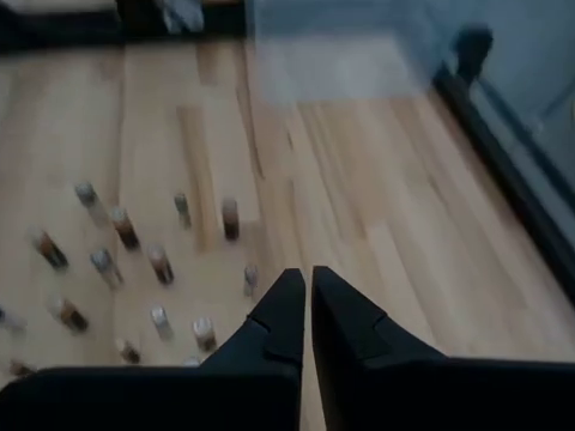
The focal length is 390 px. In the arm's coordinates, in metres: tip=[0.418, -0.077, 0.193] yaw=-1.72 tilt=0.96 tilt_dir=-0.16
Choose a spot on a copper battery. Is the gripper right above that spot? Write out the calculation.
Copper battery: at (126, 231)
Where the gripper would land: (272, 405)
Gap right in the picture ≈ -0.117 m
Gap up in the picture ≈ 0.124 m
Picture right, in the arm's axes = (cos(yaw), sin(yaw)) = (cos(-1.72), sin(-1.72)) = (-0.149, -0.989)
Picture up, in the arm's axes = (-sin(yaw), cos(yaw)) = (0.989, -0.149)
Move = gap right · picture right + gap up · picture up = -0.117 · (-0.149, -0.989) + 0.124 · (0.989, -0.149) = (0.140, 0.097) m
Goal = tip + move = (0.418, -0.077) + (0.140, 0.097) = (0.558, 0.020) m
Distance to move = √(0.140² + 0.097²) = 0.170 m
Lined up (within 0.02 m)? 0.170 ≥ 0.02, so no
